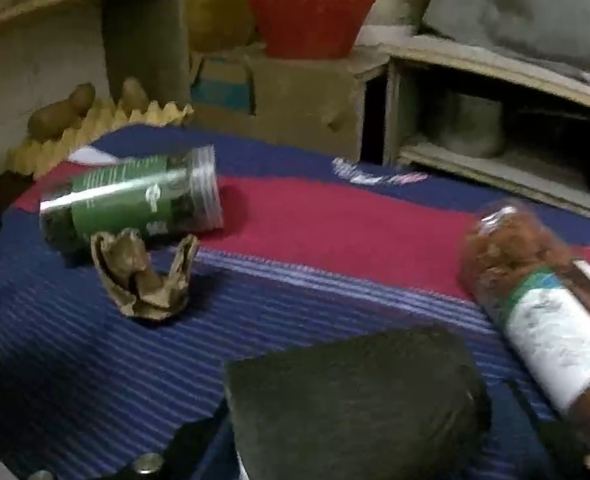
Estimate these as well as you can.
The jar at x=562, y=330 is at a depth of 13.8 cm.
The dark cone-shaped paper wrapper at x=358, y=428 appears at a camera distance of 8.9 cm.
The jar at x=562, y=330 and the dark cone-shaped paper wrapper at x=358, y=428 sit about 10.8 cm from each other.
The distance from the camera to the point at x=165, y=362 is 19.5 cm.
In this image, the depth of the point at x=64, y=35 is roughly 66.7 cm.
The scene depth at the point at x=547, y=284 is 15.3 cm.
